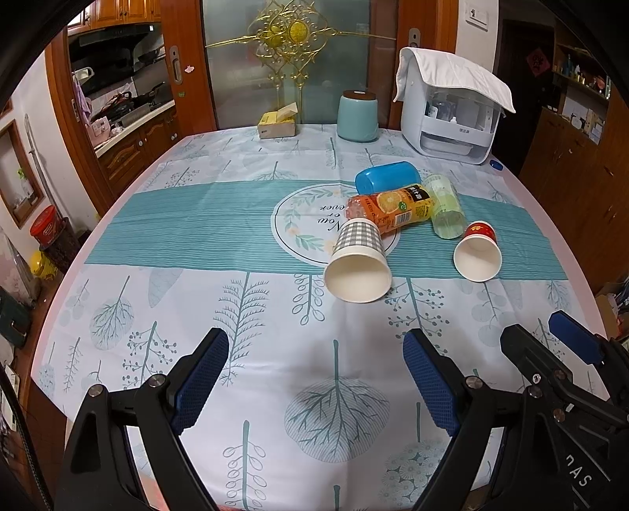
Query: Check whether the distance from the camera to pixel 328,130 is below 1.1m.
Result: yes
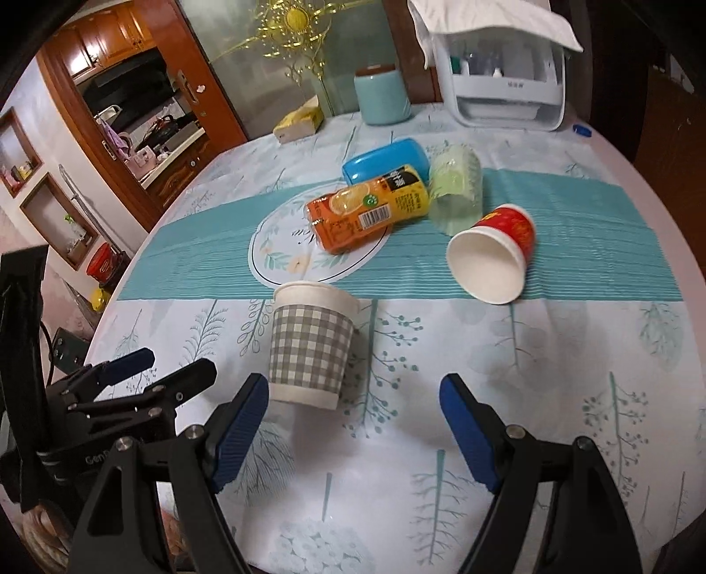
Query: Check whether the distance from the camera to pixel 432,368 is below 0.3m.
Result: yes
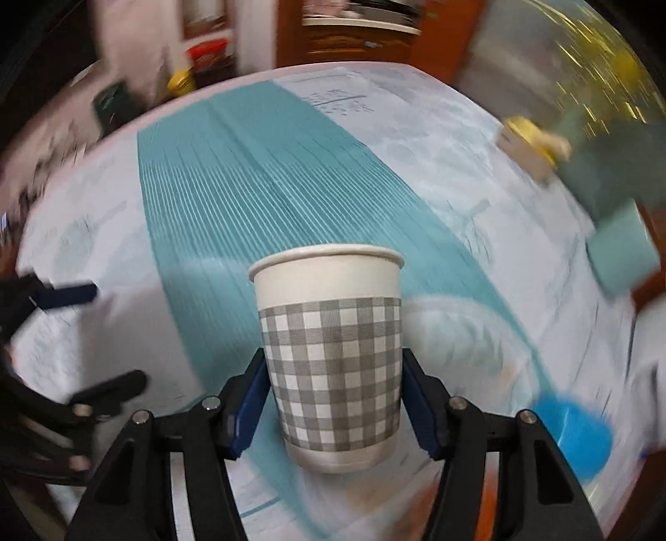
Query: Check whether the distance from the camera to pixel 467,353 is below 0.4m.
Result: yes
